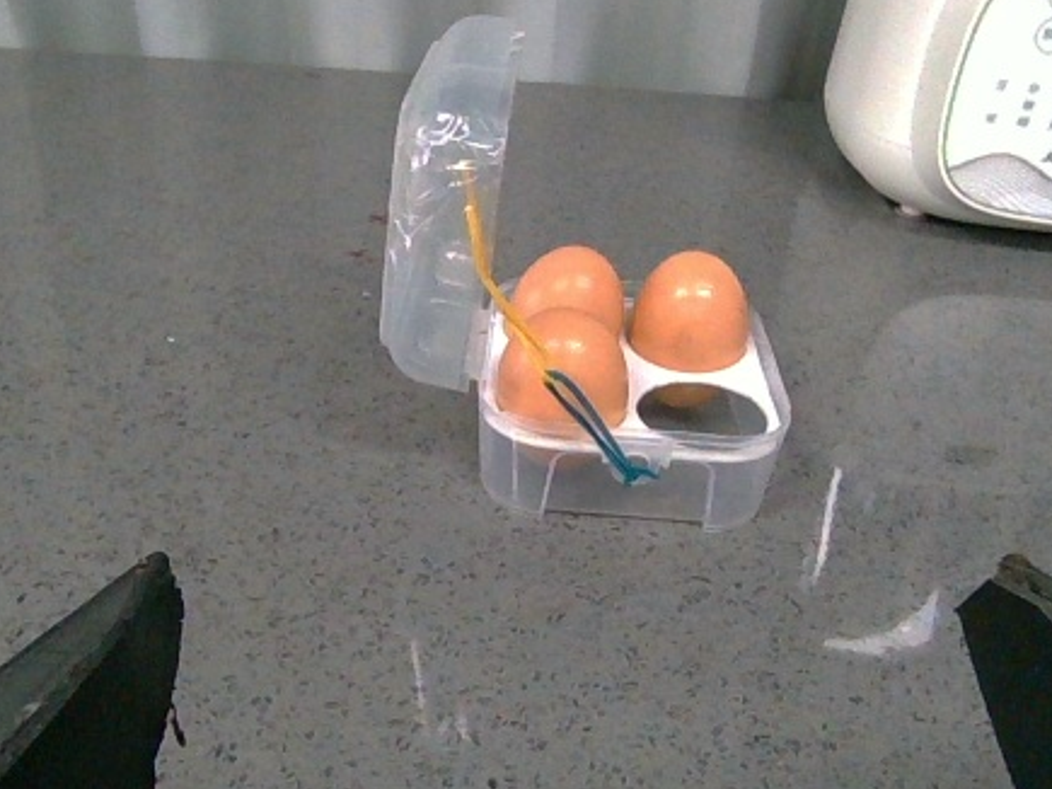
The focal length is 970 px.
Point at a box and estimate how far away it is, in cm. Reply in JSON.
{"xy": [712, 456], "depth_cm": 29.5}
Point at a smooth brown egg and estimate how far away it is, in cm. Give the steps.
Position in the image: (571, 277)
Opposite edges: (524, 275), (622, 294)
Size in the image = sqrt((622 - 524)**2 + (294 - 275)**2) = 100 px
Real size ~ 3.4 cm
Distance from the camera = focal length * real size / size in the image = 970 * 3.4 / 100 = 33.0 cm
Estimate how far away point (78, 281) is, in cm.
43.4
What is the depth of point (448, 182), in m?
0.28
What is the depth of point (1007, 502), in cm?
33.2
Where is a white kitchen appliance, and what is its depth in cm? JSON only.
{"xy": [1050, 52], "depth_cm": 45.6}
